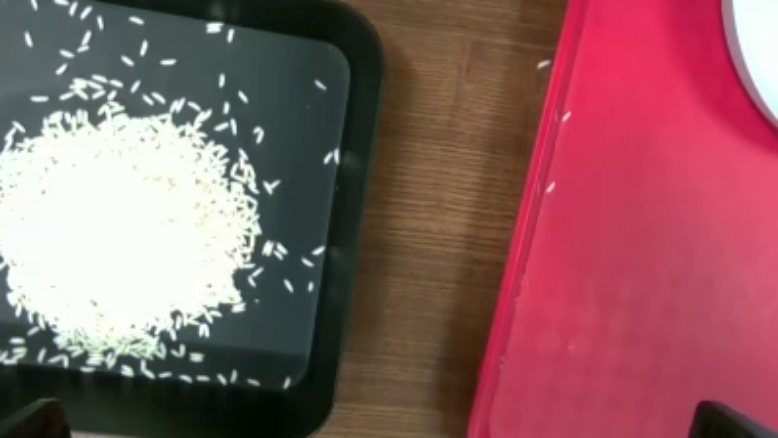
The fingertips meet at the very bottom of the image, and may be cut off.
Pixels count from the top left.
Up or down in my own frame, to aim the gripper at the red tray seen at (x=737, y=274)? down
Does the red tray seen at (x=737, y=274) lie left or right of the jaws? right
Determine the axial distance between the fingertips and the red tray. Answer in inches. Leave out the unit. 8.3
